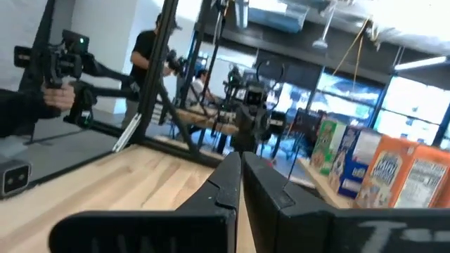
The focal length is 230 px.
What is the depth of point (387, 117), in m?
4.511
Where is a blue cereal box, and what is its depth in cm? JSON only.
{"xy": [356, 150], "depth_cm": 38.2}
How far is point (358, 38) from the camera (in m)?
4.400
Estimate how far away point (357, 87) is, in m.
4.517
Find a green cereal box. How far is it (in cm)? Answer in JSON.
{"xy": [332, 130], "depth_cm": 50.4}
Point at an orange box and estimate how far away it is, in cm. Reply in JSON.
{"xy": [405, 178], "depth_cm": 26.2}
